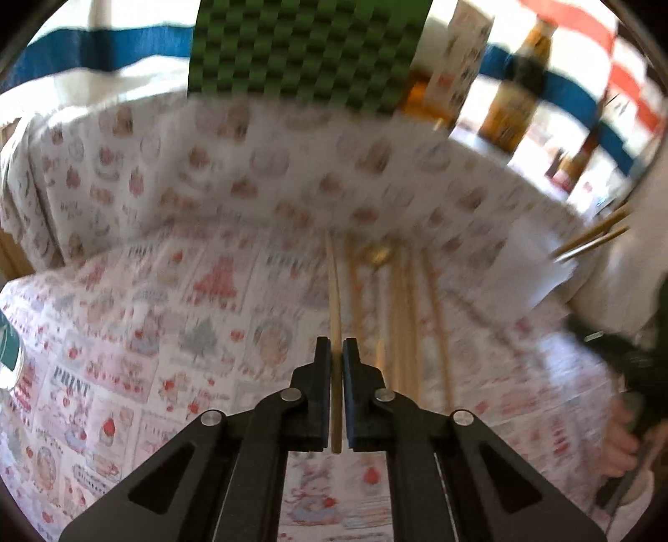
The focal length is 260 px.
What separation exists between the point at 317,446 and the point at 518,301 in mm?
282

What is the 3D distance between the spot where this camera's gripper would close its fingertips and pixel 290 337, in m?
0.067

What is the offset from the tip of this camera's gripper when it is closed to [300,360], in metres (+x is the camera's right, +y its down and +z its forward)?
(-0.023, 0.024, 0.047)

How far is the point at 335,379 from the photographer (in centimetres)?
10.8

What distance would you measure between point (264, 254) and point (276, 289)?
0.152ft

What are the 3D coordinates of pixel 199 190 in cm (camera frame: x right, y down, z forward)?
(-13.7, -9.1, 22.8)

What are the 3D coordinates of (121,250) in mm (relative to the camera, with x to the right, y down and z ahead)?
(-253, -33, 229)

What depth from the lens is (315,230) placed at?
285 millimetres

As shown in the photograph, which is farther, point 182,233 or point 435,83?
point 182,233

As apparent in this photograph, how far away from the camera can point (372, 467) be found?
0.429 feet

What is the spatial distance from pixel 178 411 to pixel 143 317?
8.5 cm

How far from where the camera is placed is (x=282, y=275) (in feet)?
0.759

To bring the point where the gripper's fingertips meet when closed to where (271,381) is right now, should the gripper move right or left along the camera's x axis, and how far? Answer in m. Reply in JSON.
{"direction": "left", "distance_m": 0.041}

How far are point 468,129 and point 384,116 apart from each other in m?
0.197

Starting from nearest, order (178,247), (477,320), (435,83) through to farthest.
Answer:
1. (435,83)
2. (178,247)
3. (477,320)

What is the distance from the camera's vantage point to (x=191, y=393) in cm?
13.9

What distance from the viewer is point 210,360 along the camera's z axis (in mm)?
159

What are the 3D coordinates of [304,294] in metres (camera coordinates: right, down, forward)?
(-0.024, 0.014, 0.222)

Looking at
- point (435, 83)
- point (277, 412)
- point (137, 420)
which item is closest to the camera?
point (277, 412)

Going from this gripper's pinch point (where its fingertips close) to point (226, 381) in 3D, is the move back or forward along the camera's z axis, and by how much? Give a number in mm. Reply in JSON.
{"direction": "forward", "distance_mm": 21}

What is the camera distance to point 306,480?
4.65 inches

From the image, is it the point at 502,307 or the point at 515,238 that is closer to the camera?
the point at 515,238

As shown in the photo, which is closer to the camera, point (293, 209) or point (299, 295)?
point (299, 295)

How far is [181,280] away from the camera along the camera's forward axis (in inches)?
7.84

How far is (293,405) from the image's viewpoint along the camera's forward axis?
0.228 feet

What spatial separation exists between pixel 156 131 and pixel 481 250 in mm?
424

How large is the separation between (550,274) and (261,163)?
312 millimetres
